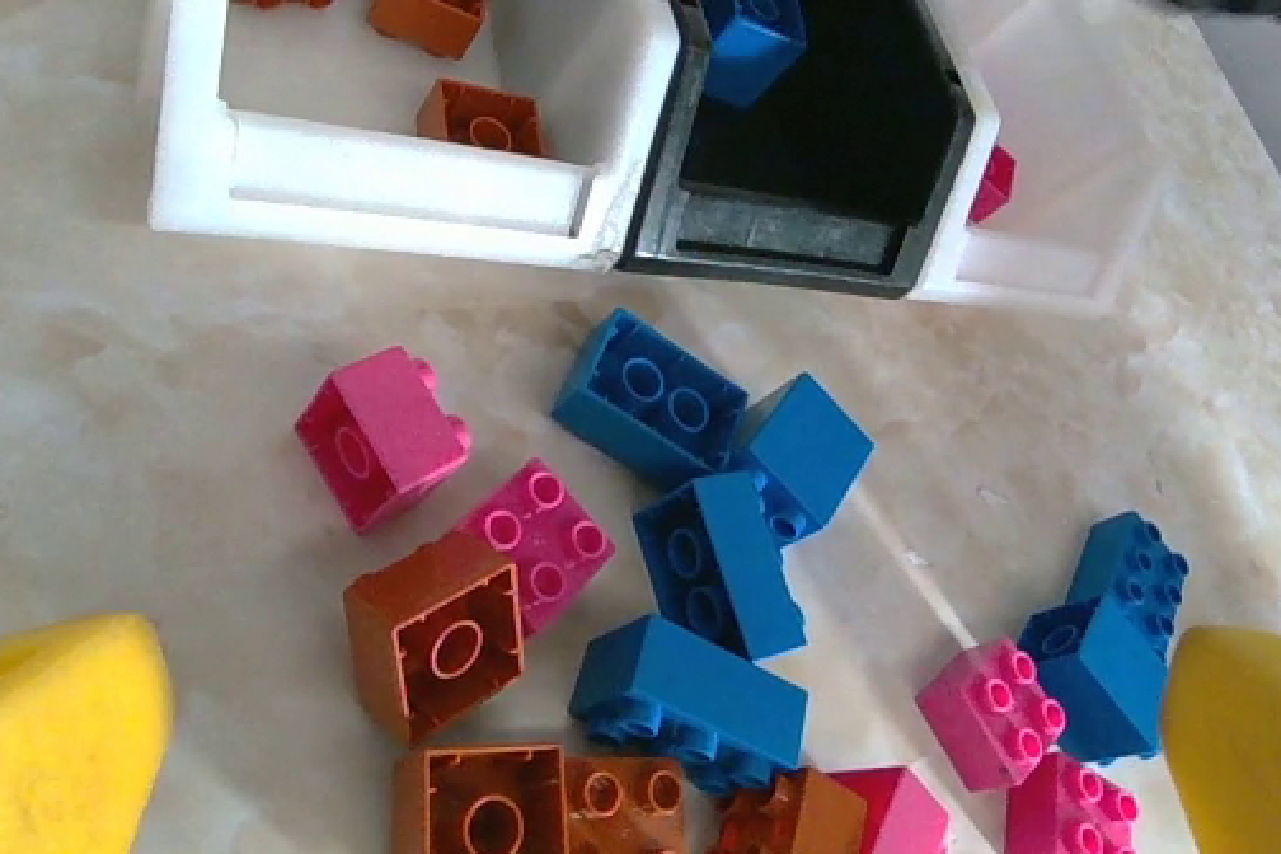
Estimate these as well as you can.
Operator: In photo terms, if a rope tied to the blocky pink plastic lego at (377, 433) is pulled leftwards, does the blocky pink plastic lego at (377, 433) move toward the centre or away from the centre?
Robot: away from the centre
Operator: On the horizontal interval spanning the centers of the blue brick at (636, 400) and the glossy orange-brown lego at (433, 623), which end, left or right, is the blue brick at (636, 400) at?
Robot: right
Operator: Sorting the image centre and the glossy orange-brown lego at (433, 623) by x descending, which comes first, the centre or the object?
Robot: the centre
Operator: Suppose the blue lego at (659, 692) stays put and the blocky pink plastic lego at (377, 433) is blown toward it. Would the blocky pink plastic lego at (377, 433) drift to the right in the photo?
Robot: yes
